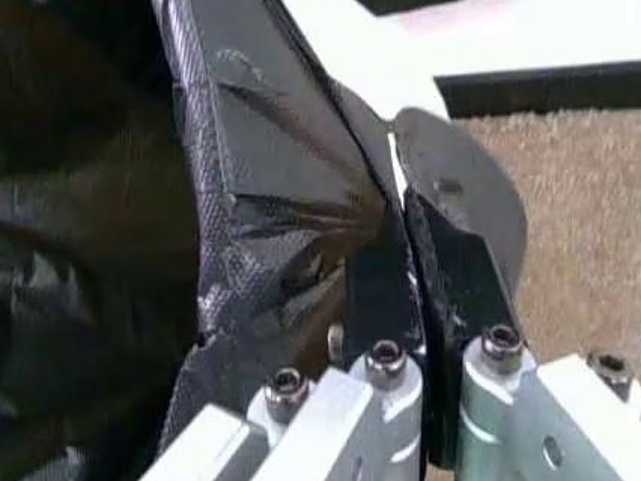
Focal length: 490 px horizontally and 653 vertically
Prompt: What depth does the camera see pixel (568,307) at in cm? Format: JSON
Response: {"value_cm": 46.6}

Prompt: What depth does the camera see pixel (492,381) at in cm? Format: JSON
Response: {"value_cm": 8.5}

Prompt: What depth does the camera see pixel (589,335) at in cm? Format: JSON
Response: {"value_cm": 44.9}

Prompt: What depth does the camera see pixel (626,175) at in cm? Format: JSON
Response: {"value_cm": 48.5}

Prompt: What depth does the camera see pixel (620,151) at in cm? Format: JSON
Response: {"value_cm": 49.6}

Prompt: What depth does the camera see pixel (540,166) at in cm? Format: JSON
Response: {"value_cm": 52.7}

